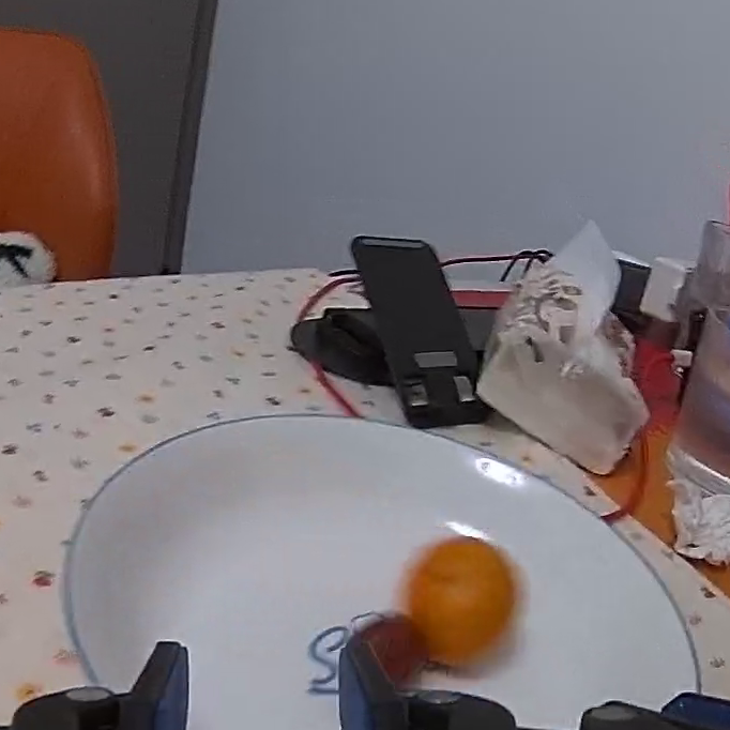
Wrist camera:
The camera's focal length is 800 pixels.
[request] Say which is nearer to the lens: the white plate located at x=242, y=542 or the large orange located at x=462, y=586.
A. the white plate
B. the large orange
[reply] B
